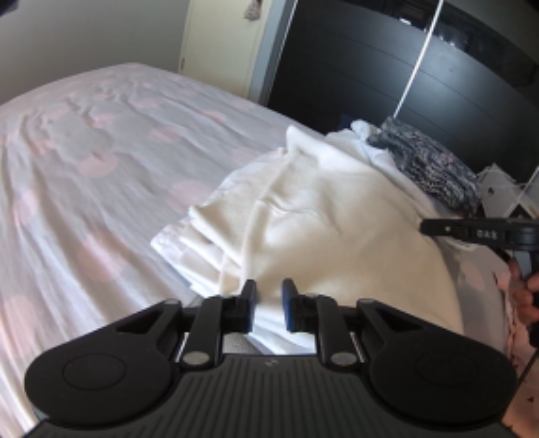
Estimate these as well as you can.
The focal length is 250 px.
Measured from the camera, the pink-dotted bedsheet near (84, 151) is 13.1 inches away.
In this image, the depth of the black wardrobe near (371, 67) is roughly 44.0 inches.
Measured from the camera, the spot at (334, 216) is 8.2 inches away.
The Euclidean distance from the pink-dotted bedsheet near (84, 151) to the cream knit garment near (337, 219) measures 16.4 inches.
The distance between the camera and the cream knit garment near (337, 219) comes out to 8.2 inches.
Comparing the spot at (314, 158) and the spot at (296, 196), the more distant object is the spot at (314, 158).
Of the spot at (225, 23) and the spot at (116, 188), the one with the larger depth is the spot at (225, 23).
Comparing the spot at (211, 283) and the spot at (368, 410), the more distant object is the spot at (211, 283).
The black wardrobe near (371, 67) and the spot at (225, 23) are 42.8 inches apart.
